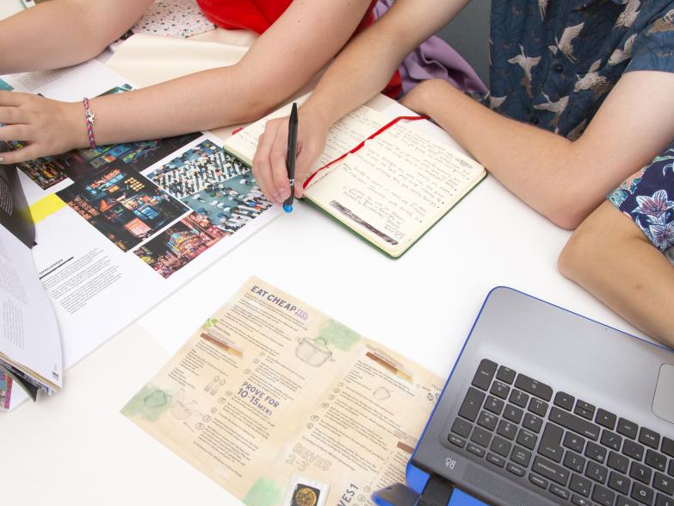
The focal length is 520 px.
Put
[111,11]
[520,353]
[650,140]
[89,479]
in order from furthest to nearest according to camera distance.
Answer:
[111,11] > [650,140] > [520,353] > [89,479]

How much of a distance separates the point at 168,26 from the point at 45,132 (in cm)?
43

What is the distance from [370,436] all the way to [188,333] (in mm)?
230

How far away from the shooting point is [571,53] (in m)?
0.94

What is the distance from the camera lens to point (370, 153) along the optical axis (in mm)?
766

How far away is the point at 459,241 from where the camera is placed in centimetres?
69

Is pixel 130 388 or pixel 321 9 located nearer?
pixel 130 388

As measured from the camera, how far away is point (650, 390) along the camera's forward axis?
0.54 metres

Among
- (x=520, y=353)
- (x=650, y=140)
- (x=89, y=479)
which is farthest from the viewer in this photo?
(x=650, y=140)

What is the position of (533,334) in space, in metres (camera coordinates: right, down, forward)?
(0.21, 0.09, 0.57)

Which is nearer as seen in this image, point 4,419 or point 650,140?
point 4,419

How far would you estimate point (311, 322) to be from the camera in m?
0.59

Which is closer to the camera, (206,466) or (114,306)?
(206,466)

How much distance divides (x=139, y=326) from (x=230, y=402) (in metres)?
0.15

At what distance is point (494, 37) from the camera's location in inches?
42.0

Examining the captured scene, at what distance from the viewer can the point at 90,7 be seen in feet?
2.98

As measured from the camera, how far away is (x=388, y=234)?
26.3 inches

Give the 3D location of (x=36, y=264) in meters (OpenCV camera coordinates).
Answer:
(-0.38, 0.01, 0.61)

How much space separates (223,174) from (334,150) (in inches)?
6.5

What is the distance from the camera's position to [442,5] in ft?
3.04

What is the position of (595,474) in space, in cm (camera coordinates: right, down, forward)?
(23, 20, 48)

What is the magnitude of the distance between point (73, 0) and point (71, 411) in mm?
763

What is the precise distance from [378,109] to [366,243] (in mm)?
285
